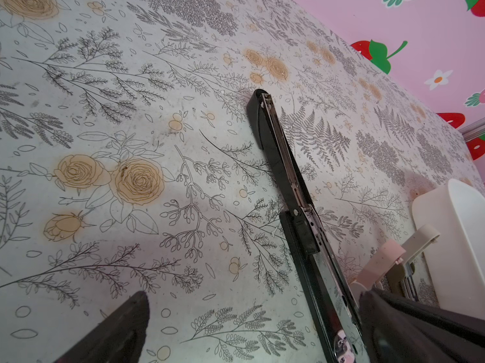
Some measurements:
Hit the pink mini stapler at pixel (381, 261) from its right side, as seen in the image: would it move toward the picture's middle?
Yes.
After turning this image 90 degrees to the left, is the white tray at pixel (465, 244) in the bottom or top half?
Top.
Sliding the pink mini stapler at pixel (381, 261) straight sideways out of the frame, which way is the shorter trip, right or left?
Right.
